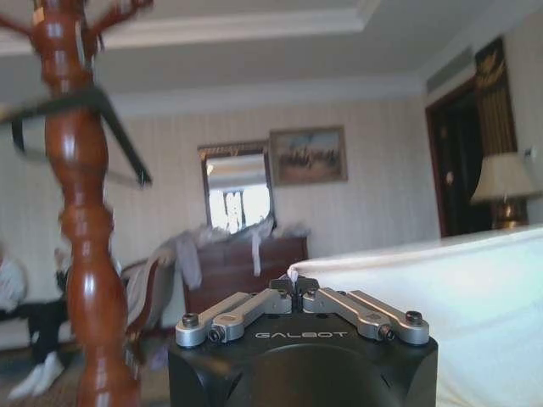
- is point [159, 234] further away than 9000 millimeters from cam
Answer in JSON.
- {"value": false}
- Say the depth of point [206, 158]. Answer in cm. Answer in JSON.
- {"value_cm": 352.6}
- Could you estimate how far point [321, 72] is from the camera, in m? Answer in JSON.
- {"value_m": 3.479}
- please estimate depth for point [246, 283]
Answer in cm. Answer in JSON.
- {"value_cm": 303.7}
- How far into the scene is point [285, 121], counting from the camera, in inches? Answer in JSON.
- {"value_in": 143.7}
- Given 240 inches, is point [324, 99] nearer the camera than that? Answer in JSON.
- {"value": true}
